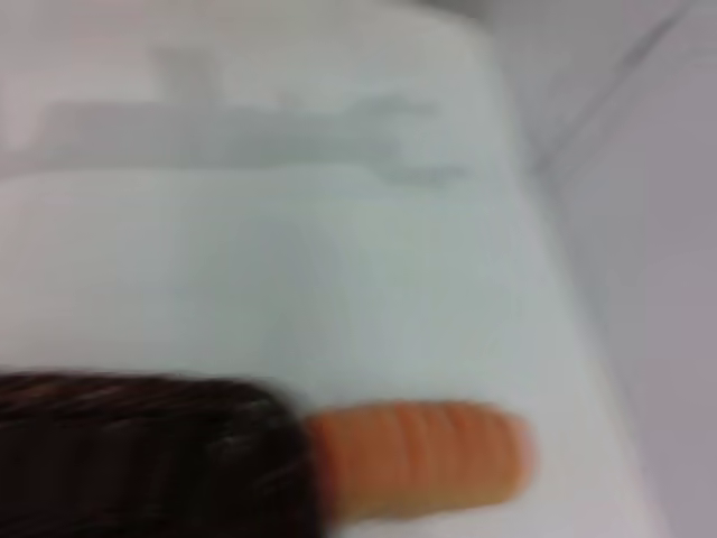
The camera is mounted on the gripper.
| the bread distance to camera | 35.1 centimeters |
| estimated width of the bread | 5.9 centimeters |
